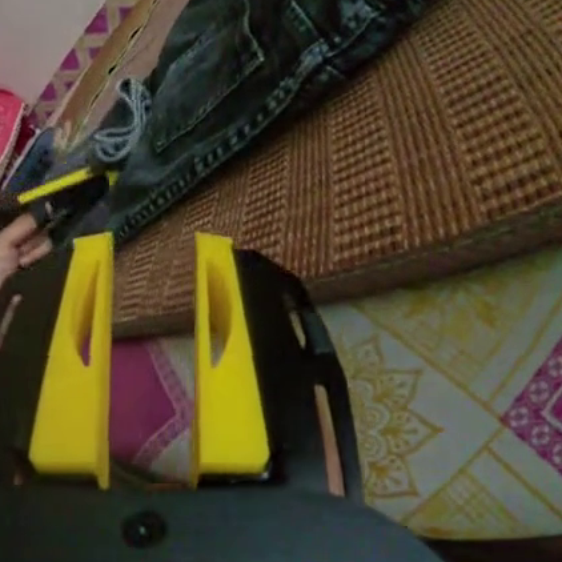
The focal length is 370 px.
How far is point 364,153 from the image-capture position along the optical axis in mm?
234

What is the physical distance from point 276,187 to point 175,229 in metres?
0.126

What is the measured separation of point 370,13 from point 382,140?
0.099 m

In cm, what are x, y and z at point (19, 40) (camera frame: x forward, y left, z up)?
(188.8, 179.8, 178.0)

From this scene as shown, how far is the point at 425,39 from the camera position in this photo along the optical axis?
226mm

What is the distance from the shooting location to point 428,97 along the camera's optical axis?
21.1 cm

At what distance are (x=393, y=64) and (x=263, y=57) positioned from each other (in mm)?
129

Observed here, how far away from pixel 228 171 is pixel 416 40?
0.193 meters

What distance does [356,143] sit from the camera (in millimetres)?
243

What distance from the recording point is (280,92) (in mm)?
274

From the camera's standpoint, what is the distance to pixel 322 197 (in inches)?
9.63

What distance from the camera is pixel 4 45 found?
1.910 metres

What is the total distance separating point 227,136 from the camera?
0.306m

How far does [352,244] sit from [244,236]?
0.095m

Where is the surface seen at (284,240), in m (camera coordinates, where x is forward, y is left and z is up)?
(0.251, -0.003, 0.026)

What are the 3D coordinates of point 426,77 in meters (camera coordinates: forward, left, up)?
(0.216, -0.101, 0.121)

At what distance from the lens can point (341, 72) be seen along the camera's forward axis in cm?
25.7

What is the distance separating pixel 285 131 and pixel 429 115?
0.429ft
